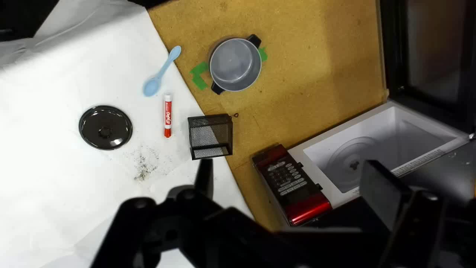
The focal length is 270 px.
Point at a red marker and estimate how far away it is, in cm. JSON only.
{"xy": [168, 115], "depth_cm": 69.4}
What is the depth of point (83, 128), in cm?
65.6
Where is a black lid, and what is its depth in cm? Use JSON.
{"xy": [106, 127], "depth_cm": 67.0}
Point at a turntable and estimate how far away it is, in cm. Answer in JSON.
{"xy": [353, 164], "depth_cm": 93.3}
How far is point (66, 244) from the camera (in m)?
0.81
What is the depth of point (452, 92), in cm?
68.3
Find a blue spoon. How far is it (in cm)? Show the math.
Position in the image: (162, 72)
Opposite edges: (144, 95), (181, 50)
Apparent span = √((181 − 144)² + (95 − 50)²) = 58 px
Physical span ≈ 14.2 cm
Distance = focal length × physical span / apparent span = 270 × 14.2 / 58 = 66.1 cm
